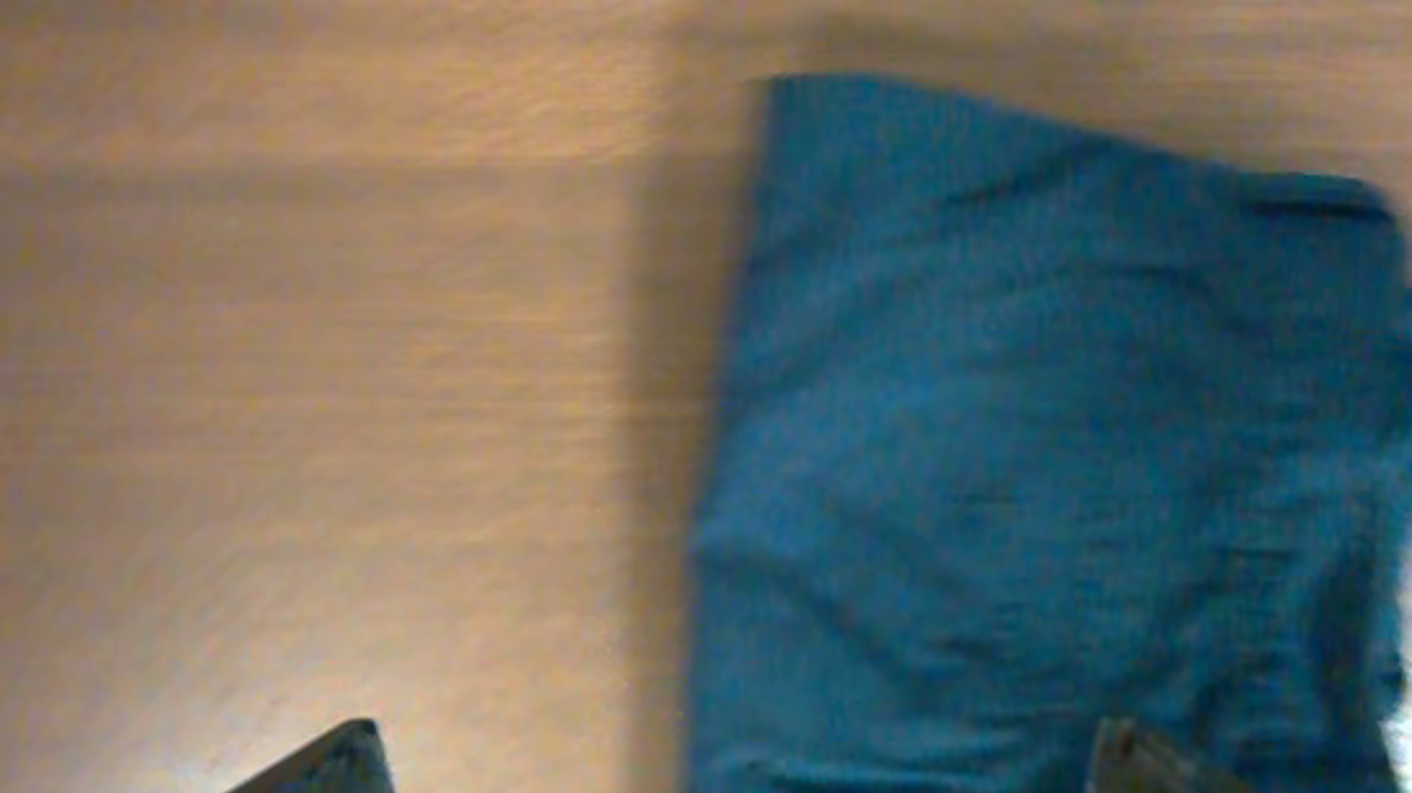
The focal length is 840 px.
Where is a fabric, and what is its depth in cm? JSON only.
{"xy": [1091, 359], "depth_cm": 24.9}
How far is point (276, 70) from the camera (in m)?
0.264
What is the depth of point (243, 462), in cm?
27.7
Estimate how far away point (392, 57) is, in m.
0.267
